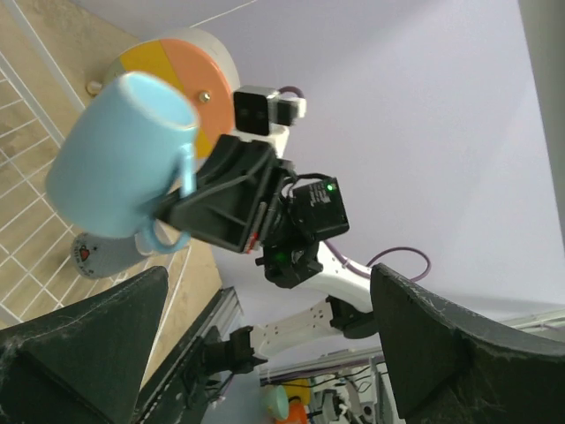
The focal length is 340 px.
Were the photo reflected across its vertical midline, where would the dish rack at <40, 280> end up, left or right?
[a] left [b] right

b

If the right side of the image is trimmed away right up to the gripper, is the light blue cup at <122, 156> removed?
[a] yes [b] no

b

